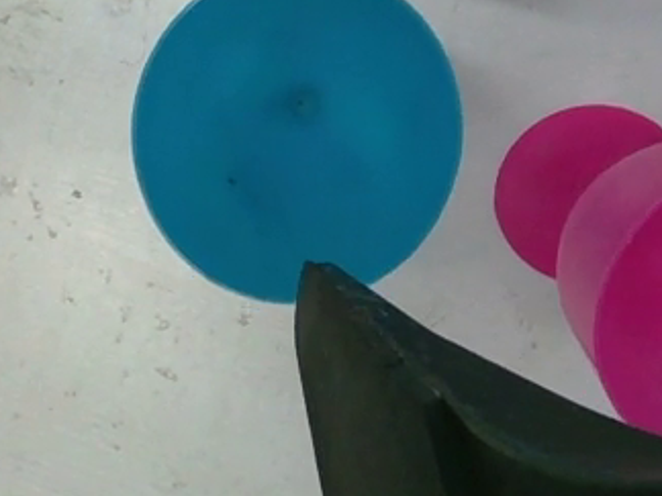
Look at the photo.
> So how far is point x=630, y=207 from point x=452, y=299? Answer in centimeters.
Roughly 17.3 cm in a straight line.
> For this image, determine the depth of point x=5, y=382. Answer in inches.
The depth is 16.3 in.
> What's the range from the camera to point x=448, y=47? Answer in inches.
Close to 14.8 in.
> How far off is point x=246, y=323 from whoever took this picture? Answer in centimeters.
Around 40.5 cm.
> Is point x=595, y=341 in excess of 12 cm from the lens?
yes
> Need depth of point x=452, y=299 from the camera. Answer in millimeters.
About 402 mm from the camera.
